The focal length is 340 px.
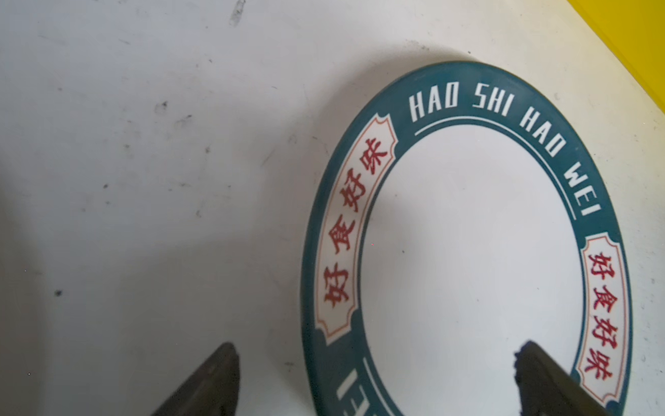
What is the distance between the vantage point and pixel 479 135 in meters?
0.160

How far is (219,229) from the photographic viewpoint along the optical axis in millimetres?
119

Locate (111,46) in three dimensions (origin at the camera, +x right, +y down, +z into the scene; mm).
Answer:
(-68, -48, 112)

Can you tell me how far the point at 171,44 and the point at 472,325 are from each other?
15.8 centimetres

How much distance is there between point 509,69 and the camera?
18.0 centimetres

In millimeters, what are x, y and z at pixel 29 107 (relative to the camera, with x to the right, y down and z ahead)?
(-83, -27, 104)

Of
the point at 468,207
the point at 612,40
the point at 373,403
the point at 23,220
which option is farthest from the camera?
the point at 612,40

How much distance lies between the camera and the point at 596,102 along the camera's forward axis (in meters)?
0.209

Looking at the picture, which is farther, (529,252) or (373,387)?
(529,252)

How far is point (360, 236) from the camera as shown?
13.4cm

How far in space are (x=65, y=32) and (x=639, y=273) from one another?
30.9cm

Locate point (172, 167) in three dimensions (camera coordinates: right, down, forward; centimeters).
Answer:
(-5.0, -1.3, 11.5)

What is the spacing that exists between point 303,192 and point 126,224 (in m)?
0.054

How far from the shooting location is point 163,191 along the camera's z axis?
0.114 metres

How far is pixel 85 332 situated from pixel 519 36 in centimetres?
23.5

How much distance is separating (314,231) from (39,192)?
2.97 inches

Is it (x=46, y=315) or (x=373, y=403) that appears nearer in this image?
(x=46, y=315)

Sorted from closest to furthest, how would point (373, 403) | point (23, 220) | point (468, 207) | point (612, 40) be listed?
point (23, 220) < point (373, 403) < point (468, 207) < point (612, 40)

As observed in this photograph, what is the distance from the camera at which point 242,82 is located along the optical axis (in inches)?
4.92

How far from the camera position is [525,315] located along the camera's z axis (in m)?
0.164

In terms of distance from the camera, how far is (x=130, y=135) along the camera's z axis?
112 mm

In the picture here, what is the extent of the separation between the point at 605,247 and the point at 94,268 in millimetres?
229

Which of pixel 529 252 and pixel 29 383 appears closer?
pixel 29 383
